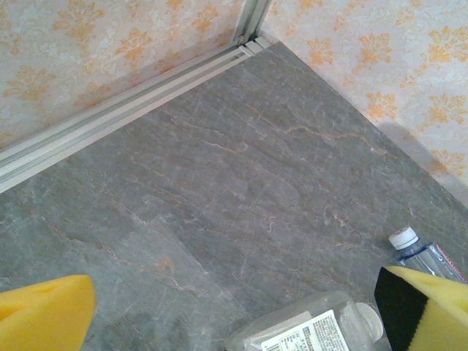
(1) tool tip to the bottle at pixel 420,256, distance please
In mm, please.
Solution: 361 mm
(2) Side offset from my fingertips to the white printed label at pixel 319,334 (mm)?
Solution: 83 mm right
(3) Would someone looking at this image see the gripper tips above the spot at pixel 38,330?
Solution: yes
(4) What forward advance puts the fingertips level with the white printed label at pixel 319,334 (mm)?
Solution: 113 mm
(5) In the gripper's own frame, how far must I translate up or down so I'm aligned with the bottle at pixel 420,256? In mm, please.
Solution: 175 mm down
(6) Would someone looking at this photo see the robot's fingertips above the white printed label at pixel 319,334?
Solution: yes
